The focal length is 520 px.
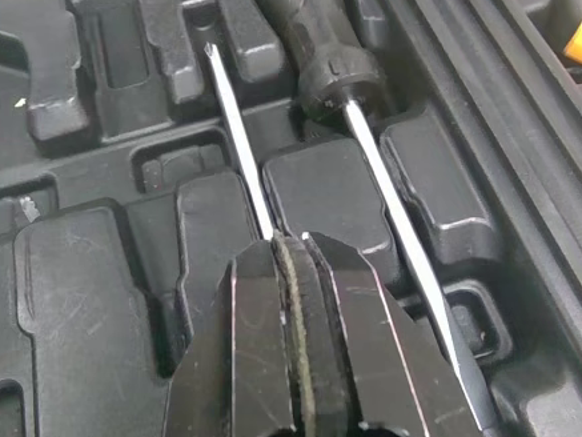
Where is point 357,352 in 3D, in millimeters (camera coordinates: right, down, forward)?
(8, 17, 67)

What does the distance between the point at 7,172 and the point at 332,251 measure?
0.081 metres

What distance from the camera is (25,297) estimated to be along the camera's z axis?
98 mm

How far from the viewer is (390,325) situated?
73 mm

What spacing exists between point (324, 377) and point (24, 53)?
0.113 metres

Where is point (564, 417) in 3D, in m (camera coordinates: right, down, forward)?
(0.043, 0.031, 0.086)

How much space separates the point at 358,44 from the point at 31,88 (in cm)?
7.8

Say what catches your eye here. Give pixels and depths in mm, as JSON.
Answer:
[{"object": "screwdriver", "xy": [237, 129], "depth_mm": 117}]

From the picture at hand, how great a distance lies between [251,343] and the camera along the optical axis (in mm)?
67

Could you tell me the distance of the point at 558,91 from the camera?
0.338 ft

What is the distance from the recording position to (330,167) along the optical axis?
0.109 meters

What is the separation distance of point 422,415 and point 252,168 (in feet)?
0.213

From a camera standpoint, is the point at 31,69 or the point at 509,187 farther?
the point at 31,69

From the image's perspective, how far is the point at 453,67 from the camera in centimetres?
11.0

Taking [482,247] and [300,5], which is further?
[300,5]

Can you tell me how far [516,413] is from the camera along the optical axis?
8.8cm

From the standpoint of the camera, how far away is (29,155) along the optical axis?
0.405 ft
